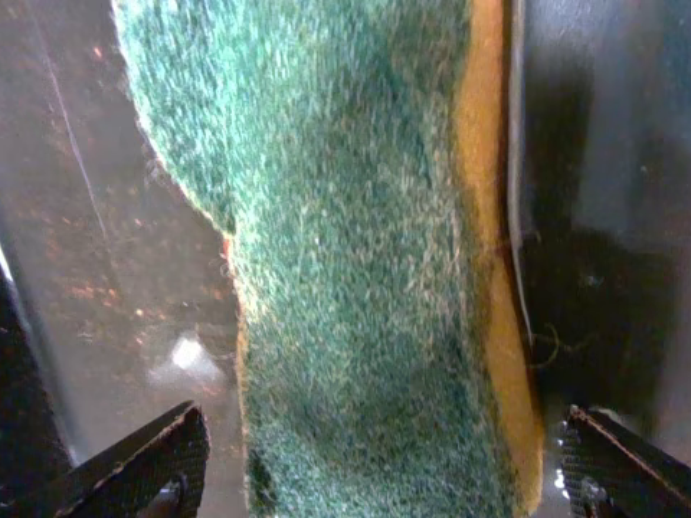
1. To point my fingers straight at the sponge, up or down in my image?
Up
